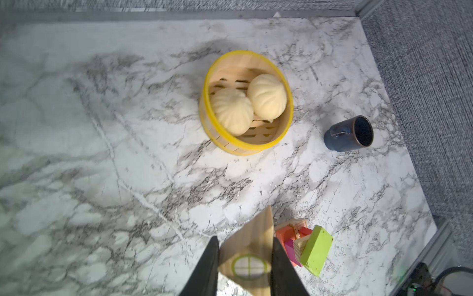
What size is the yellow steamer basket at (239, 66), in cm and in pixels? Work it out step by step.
Real span ~ 16.1 cm
Edge pixels: (202, 92), (292, 115)
Span in pixels = sqrt((292 - 202)**2 + (115 - 92)**2) = 93 px
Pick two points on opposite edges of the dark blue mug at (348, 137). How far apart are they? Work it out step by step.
Real span ~ 6.0 cm
Edge pixels: (345, 120), (351, 149)
Span in pixels = sqrt((351 - 345)**2 + (149 - 120)**2) = 30 px
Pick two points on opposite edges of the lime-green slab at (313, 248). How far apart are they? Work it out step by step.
Real span ~ 3.5 cm
Edge pixels: (306, 245), (327, 255)
Span in pixels = sqrt((327 - 306)**2 + (255 - 245)**2) = 23 px
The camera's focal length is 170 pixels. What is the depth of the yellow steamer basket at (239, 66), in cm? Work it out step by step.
Distance = focal length * real span / span in pixels = 170 * 16.1 / 93 = 29.4 cm
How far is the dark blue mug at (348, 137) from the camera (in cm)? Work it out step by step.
Distance = focal length * real span / span in pixels = 170 * 6.0 / 30 = 34.0 cm
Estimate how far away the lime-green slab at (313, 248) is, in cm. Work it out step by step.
Distance = focal length * real span / span in pixels = 170 * 3.5 / 23 = 25.9 cm
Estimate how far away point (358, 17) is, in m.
0.54
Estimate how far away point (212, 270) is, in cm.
7.4
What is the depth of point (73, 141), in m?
0.23
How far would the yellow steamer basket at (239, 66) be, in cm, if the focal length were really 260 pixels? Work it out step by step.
Distance = focal length * real span / span in pixels = 260 * 16.1 / 93 = 45.0 cm
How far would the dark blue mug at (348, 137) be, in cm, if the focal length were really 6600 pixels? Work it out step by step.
Distance = focal length * real span / span in pixels = 6600 * 6.0 / 30 = 1320.0 cm
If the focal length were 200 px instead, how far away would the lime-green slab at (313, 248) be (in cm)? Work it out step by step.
Distance = focal length * real span / span in pixels = 200 * 3.5 / 23 = 30.4 cm
